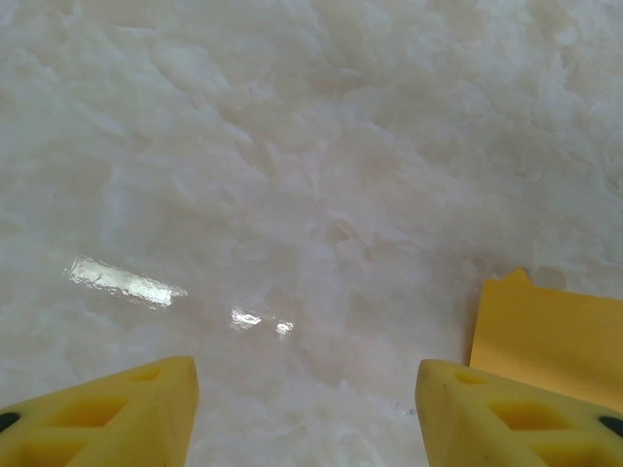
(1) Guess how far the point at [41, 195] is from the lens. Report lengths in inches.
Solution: Roughly 7.5 inches
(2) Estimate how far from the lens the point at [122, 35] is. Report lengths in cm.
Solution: Roughly 21.5 centimetres
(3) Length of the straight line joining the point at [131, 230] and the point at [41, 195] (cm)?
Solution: Roughly 4.7 centimetres
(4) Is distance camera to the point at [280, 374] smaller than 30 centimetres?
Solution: Yes
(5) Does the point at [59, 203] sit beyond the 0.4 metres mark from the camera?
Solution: No
